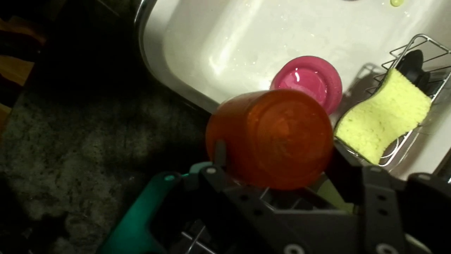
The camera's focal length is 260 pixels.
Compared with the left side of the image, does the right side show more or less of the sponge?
more

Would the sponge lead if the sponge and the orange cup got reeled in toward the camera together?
no

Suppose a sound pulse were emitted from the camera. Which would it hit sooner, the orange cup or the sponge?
the orange cup

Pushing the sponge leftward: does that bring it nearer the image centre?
yes

